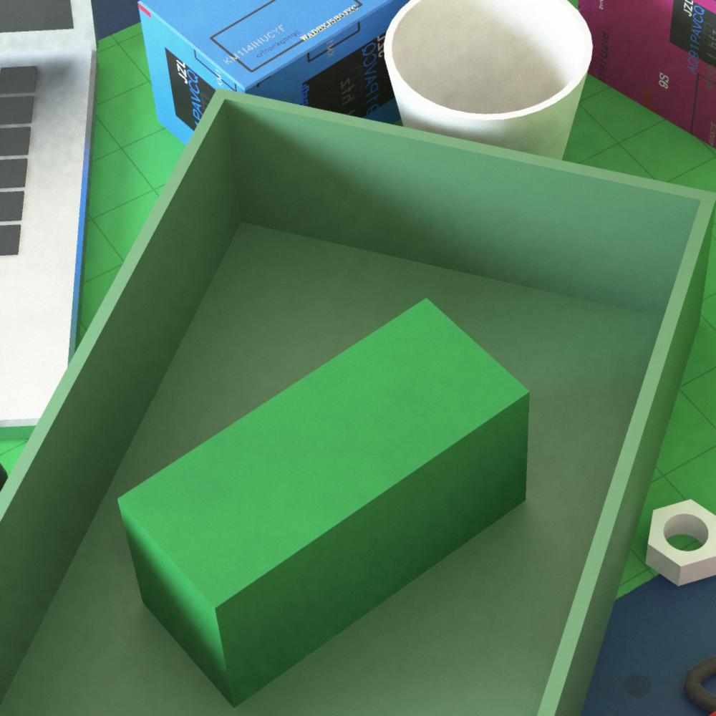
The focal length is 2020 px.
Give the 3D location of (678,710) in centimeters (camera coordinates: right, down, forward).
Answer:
(11.2, 12.3, 70.5)

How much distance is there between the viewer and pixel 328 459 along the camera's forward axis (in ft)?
2.27

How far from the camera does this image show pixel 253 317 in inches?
32.22

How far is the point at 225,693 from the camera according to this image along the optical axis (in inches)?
27.86

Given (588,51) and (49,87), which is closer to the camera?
(588,51)

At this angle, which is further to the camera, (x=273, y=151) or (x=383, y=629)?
(x=273, y=151)

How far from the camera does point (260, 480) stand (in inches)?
27.03

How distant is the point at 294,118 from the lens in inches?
31.09

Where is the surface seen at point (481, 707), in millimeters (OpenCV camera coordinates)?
(43, 122, 705)

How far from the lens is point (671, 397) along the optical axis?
76.4 centimetres

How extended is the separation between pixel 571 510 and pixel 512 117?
0.502 ft

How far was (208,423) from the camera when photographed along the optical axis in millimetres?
786

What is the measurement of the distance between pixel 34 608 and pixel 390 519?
0.440 ft

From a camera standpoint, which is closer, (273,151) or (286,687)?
(286,687)

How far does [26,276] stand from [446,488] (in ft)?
0.71

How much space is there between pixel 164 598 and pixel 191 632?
16 millimetres

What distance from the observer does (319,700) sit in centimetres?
70.9
